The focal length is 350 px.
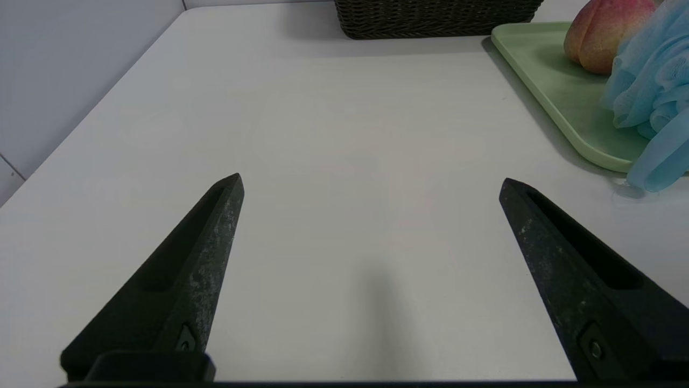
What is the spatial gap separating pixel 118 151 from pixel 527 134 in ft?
1.111

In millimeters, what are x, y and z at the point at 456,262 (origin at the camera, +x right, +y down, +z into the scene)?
(64, 38, 199)

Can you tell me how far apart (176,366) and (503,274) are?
178 millimetres

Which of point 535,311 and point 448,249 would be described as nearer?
point 535,311

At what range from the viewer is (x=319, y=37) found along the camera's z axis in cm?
44.4

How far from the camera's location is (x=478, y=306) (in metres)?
0.180

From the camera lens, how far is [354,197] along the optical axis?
0.240 meters

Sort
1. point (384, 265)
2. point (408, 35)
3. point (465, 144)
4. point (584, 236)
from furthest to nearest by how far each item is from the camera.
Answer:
point (408, 35)
point (465, 144)
point (384, 265)
point (584, 236)

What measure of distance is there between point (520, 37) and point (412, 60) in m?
0.144

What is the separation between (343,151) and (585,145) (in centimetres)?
18.0

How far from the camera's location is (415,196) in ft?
0.778

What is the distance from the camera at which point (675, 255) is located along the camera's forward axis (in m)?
0.196

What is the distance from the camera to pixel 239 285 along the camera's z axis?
0.195 metres

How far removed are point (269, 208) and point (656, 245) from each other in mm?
237

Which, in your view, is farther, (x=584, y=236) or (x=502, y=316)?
(x=502, y=316)

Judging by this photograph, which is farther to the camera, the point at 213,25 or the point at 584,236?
the point at 213,25

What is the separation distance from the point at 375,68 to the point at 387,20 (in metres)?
0.080

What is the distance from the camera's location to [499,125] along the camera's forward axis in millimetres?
293

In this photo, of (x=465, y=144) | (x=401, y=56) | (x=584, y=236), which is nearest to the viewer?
(x=584, y=236)

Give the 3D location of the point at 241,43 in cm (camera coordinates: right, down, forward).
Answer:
(-13.1, -19.5, 44.2)

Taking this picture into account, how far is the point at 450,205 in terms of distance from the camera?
0.230 m

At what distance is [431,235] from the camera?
0.700ft

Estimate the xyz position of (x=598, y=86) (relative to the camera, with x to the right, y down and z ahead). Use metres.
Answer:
(0.243, -0.105, 0.328)
